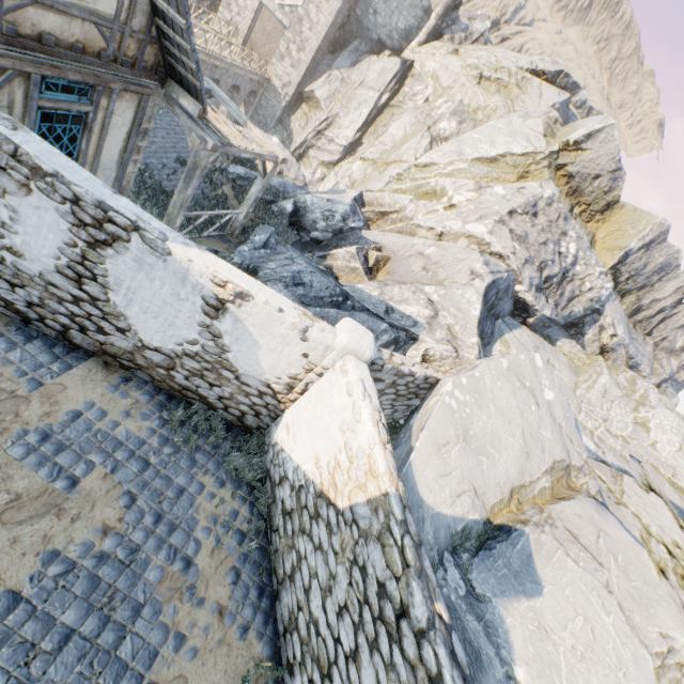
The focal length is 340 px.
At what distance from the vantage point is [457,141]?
21.6m

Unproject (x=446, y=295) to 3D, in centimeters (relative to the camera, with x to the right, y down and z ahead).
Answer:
(303, -135, 993)

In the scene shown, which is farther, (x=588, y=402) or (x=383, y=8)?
(x=383, y=8)

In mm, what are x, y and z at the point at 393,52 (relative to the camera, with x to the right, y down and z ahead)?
(4620, -25769, 30484)

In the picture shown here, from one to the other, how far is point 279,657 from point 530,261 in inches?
562

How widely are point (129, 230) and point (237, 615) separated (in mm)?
5717

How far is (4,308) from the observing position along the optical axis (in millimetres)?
5512

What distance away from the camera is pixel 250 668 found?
479 centimetres

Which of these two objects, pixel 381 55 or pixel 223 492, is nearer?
pixel 223 492

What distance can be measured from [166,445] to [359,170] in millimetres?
24673

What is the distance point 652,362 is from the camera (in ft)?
70.0

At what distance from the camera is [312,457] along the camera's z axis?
5664 mm

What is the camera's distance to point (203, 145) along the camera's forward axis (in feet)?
23.9

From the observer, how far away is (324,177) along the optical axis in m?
30.2

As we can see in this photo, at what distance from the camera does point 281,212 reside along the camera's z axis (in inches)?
554

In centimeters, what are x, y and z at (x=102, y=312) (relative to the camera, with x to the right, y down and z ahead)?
(-385, -47, 548)

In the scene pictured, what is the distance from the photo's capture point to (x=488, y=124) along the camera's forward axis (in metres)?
21.5

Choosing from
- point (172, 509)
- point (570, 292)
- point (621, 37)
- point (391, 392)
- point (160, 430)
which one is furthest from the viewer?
point (621, 37)

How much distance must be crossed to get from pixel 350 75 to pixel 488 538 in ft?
121

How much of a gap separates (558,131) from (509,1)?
186 ft

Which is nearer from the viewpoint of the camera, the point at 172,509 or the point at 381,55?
the point at 172,509

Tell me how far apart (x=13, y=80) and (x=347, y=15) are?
3592 centimetres

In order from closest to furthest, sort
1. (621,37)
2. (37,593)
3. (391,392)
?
(37,593) → (391,392) → (621,37)
